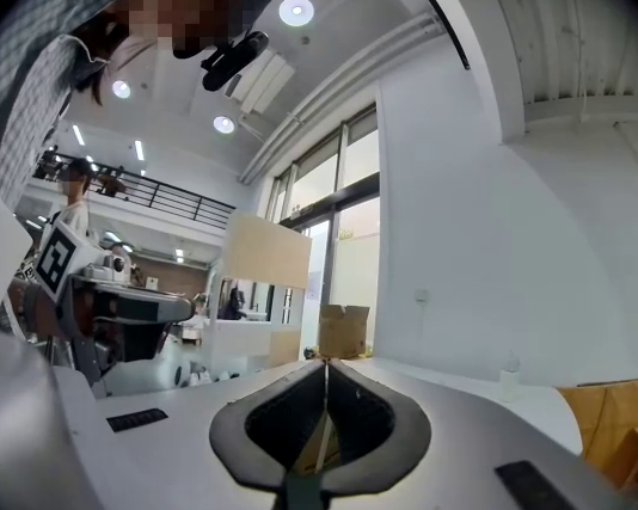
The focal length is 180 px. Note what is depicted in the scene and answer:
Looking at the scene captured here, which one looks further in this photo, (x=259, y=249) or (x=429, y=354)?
(x=259, y=249)

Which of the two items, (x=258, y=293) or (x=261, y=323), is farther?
(x=258, y=293)

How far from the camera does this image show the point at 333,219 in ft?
8.286

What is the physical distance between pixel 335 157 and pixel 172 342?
15.158 ft

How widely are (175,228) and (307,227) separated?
12.004 feet

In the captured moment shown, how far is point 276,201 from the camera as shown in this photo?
4595 millimetres

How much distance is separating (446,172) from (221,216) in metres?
5.163

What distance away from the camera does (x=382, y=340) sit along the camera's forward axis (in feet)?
4.198

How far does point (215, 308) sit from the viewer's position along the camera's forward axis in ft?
4.816

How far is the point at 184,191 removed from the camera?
4086mm

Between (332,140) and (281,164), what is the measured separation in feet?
5.244

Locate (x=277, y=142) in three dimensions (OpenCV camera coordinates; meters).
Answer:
(-0.993, -2.724, 3.998)

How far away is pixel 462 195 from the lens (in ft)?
3.600

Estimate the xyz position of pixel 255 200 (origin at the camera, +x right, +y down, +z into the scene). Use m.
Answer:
(-1.777, -1.550, 4.847)

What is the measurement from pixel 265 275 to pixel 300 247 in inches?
21.58

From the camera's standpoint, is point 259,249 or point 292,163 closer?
point 259,249

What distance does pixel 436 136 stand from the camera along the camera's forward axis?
1.341 meters

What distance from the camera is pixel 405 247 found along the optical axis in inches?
53.80

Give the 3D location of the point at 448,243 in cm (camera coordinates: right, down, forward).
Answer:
(91.2, -9.8, 111.5)

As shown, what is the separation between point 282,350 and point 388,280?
1.329 metres

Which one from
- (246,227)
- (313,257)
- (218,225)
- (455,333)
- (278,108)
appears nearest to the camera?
(455,333)

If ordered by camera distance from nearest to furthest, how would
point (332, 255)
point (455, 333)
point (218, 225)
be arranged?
point (455, 333) → point (332, 255) → point (218, 225)

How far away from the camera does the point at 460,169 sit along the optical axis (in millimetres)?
1137
